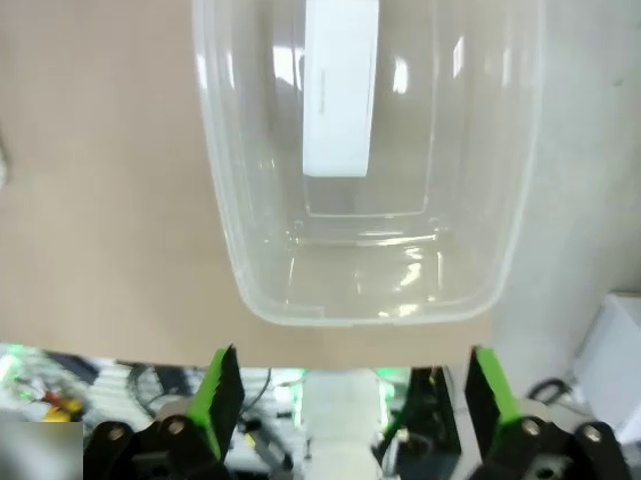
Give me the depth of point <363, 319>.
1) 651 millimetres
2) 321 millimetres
2) 321 millimetres

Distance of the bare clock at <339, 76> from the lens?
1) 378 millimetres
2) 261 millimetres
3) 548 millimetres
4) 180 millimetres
2) 261 millimetres

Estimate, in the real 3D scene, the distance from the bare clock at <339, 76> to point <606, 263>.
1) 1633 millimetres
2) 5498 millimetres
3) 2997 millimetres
1) 1633 millimetres

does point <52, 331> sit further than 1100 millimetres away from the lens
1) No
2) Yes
1) No

